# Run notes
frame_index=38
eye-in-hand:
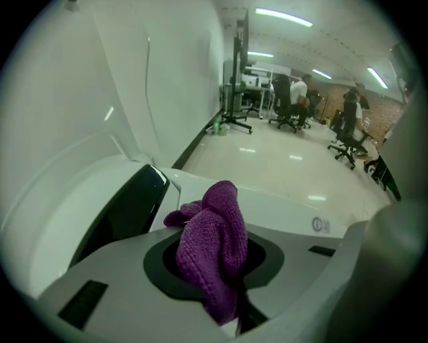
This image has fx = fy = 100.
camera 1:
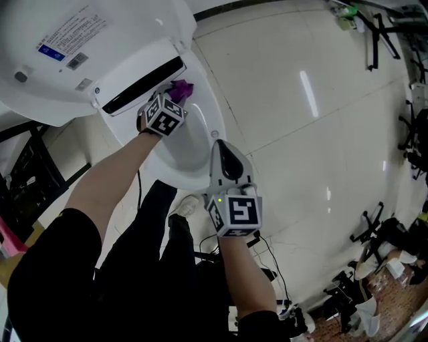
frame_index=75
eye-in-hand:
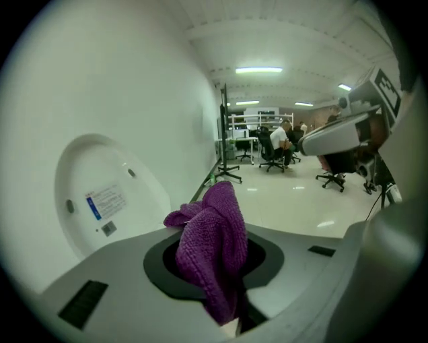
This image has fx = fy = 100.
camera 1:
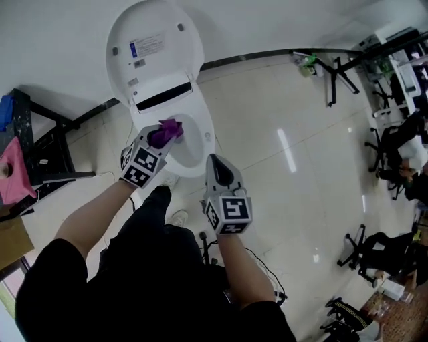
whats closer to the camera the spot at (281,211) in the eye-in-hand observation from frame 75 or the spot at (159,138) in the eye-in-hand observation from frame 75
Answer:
spot at (159,138) in the eye-in-hand observation from frame 75
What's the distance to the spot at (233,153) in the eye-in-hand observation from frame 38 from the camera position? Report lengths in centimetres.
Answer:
110.6
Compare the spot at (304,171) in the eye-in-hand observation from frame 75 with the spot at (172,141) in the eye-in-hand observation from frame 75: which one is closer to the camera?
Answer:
spot at (172,141) in the eye-in-hand observation from frame 75
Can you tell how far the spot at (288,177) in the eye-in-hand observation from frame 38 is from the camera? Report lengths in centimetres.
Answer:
82.8
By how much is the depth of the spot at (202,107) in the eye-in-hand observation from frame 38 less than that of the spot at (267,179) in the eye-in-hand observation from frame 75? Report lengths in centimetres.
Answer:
68.1
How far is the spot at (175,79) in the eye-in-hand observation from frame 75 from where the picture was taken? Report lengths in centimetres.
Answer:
89.9
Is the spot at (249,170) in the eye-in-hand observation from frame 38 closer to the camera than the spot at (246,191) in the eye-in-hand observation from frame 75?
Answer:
yes
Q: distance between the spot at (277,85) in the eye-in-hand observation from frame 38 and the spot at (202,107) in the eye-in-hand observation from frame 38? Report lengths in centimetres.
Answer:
151.6
